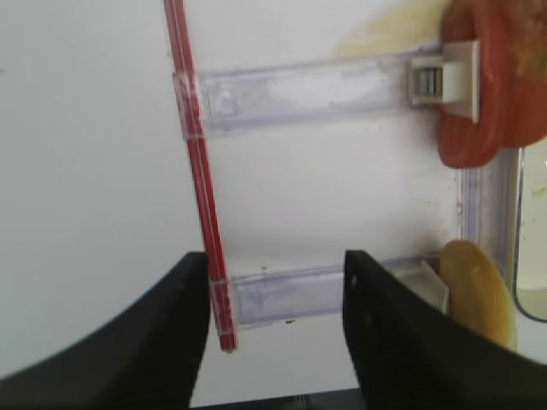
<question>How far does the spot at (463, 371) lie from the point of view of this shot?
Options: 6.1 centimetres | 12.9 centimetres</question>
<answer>6.1 centimetres</answer>
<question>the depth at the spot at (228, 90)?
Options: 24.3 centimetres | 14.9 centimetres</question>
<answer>24.3 centimetres</answer>
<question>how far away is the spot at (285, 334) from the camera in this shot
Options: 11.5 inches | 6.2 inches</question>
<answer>11.5 inches</answer>
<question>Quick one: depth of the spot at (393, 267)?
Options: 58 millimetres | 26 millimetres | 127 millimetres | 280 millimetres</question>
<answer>280 millimetres</answer>
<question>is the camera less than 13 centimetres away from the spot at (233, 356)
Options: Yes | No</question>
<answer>No</answer>
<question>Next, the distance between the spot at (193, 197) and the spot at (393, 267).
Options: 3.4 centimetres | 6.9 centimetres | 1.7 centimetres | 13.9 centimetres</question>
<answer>13.9 centimetres</answer>
